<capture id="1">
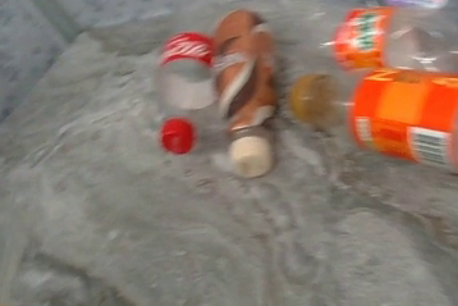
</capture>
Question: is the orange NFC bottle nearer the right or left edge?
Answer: right

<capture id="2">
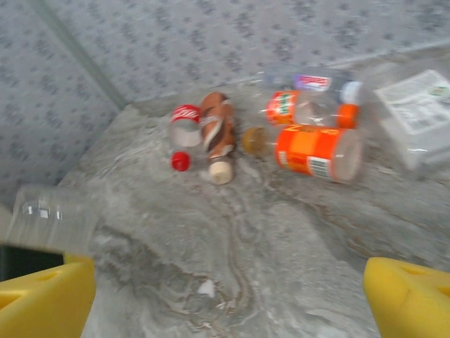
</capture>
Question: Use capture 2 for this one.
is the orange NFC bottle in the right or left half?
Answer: right

